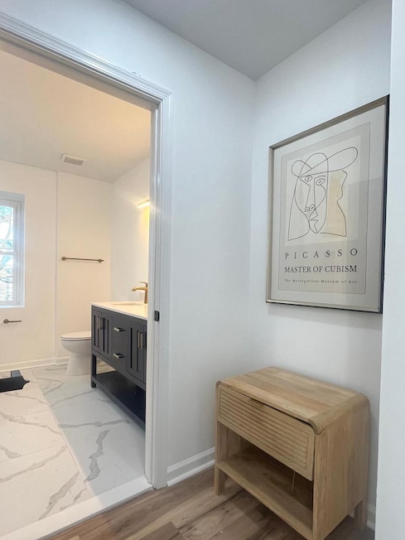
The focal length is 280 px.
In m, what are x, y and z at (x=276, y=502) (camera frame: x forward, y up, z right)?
(1.14, -1.01, 0.32)

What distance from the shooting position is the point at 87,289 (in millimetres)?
3895

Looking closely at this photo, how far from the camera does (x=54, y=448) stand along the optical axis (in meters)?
1.75

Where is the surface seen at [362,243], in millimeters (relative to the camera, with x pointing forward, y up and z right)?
(1328, 118, 749)

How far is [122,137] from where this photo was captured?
274 cm

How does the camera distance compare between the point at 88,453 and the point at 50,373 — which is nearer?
the point at 88,453

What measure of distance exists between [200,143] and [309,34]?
78 centimetres

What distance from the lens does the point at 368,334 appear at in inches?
50.8

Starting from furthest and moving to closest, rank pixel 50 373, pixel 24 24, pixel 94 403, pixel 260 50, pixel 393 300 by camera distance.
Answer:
pixel 50 373 → pixel 94 403 → pixel 260 50 → pixel 24 24 → pixel 393 300

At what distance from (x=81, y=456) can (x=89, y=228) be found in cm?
295

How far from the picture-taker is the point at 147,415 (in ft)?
4.90

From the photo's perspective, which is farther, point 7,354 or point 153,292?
point 7,354

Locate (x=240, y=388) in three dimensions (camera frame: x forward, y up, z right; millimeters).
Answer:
(1298, -567, 181)

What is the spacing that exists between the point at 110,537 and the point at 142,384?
32.4 inches

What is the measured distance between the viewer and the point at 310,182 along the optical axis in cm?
156

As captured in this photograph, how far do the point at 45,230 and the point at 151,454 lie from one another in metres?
3.12

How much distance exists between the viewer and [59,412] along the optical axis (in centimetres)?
224

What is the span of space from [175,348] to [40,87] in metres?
2.03

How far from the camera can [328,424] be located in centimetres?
102

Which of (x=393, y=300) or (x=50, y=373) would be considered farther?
(x=50, y=373)

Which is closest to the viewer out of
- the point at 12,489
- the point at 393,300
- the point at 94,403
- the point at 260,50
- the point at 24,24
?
the point at 393,300

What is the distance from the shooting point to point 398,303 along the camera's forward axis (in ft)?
2.43

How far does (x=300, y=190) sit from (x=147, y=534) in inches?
72.5
